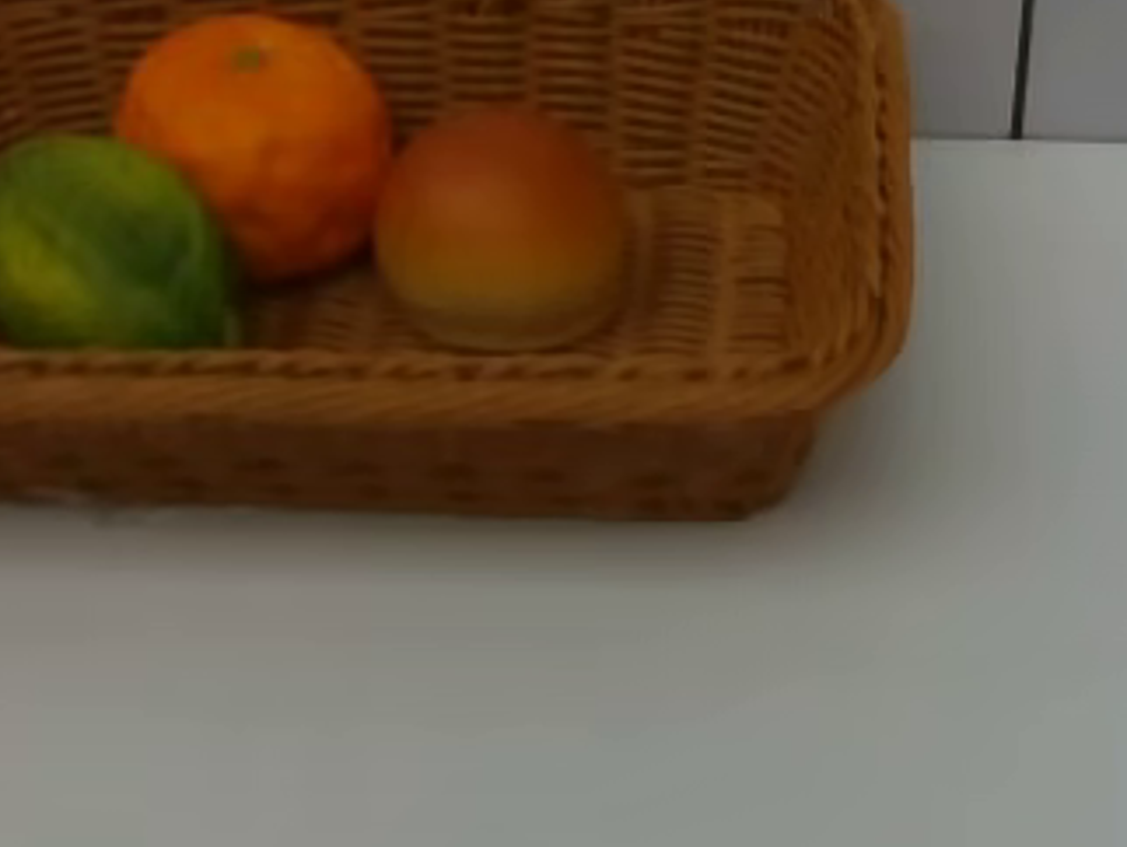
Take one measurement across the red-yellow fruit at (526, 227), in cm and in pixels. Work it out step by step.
True size ≈ 6.7 cm
Endpoints: (376, 227), (628, 227)
Size in pixels = 628 - 376 = 252 px
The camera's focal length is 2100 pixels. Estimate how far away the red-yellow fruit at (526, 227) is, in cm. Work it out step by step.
Distance = focal length * true size / size in pixels = 2100 * 6.7 / 252 = 55.8 cm
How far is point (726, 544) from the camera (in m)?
0.550
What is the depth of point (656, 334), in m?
0.591
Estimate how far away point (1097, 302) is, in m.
0.619
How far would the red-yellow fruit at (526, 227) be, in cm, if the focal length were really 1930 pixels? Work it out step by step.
Distance = focal length * true size / size in pixels = 1930 * 6.7 / 252 = 51.3 cm
